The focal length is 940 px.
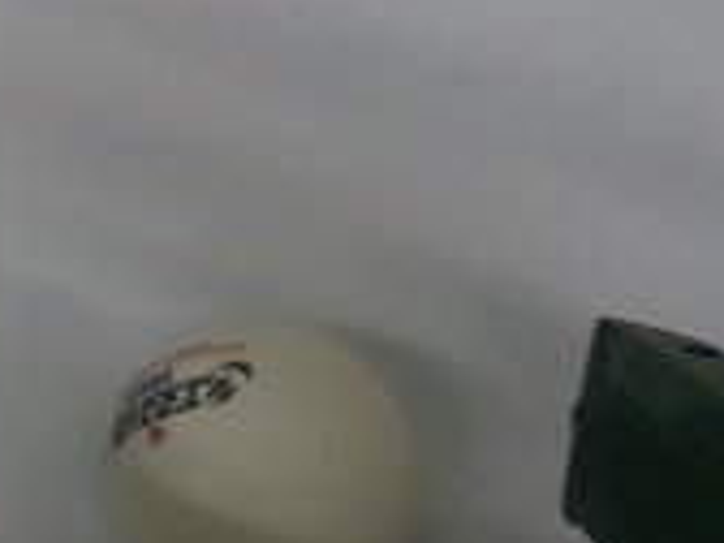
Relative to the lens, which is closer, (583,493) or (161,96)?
(583,493)

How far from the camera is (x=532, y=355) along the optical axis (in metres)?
0.15

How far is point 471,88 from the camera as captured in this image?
16.6 cm

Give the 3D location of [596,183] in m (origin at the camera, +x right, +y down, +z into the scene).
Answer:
(0.036, -0.014, 0.163)

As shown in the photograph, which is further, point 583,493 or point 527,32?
point 527,32

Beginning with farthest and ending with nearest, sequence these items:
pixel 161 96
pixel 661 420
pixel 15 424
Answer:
1. pixel 161 96
2. pixel 15 424
3. pixel 661 420

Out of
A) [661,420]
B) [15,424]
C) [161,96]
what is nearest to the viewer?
[661,420]

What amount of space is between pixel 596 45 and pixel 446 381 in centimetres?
6.4

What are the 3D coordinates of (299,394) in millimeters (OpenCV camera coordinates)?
(-7, 14, 104)

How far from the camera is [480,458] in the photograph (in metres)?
0.15

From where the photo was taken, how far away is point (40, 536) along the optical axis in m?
0.13

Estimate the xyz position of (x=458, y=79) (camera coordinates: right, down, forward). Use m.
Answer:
(0.015, -0.032, 0.166)

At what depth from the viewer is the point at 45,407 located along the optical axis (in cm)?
13.8

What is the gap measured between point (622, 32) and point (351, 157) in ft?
0.17

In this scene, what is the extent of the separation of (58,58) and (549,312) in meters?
0.09

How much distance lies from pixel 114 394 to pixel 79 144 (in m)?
0.04

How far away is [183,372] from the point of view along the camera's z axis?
104mm

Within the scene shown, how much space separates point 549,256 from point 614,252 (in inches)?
0.40

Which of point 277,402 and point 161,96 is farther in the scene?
point 161,96

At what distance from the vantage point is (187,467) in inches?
3.97

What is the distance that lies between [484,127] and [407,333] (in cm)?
3.8

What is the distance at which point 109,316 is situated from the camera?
144 mm

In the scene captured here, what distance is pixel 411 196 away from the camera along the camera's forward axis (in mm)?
158
